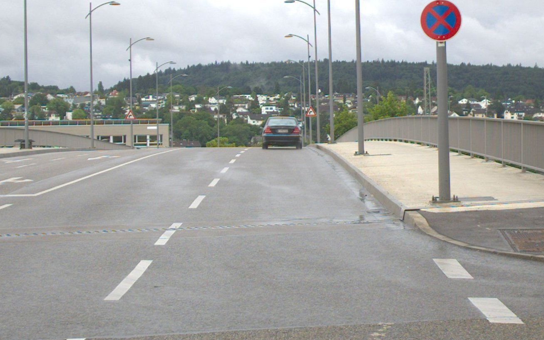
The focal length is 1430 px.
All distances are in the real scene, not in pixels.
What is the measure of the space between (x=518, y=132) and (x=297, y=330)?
19.3 metres

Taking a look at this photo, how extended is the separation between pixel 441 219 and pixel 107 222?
16.0 ft

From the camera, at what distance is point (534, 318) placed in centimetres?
1123

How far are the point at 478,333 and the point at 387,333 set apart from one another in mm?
686

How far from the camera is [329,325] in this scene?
10.8m

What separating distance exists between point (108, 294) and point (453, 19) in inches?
355

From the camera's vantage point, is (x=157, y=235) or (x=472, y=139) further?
(x=472, y=139)

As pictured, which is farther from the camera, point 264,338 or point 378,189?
point 378,189

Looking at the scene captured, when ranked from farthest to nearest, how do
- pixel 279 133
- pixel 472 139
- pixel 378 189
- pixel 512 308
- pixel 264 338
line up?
pixel 279 133 → pixel 472 139 → pixel 378 189 → pixel 512 308 → pixel 264 338

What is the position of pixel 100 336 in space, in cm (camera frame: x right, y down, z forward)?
(-122, 118, 1016)

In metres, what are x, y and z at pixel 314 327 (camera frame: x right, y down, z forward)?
(0.32, 1.17, 10.66)

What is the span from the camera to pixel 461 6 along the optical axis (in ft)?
65.5

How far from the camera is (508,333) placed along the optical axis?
10.5 meters

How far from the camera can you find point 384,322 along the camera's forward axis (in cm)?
1095

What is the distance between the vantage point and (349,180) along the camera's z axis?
101 feet

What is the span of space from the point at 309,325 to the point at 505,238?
6.52m

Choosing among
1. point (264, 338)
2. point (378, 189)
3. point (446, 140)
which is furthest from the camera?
point (446, 140)

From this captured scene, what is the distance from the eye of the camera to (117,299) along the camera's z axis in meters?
12.3

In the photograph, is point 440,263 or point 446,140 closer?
point 440,263

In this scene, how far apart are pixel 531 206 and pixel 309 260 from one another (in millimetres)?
5775

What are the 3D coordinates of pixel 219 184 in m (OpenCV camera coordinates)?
(-1.07, 0.31, 29.35)

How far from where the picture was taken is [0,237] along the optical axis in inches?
696

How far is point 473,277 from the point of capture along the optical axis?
14.1 meters
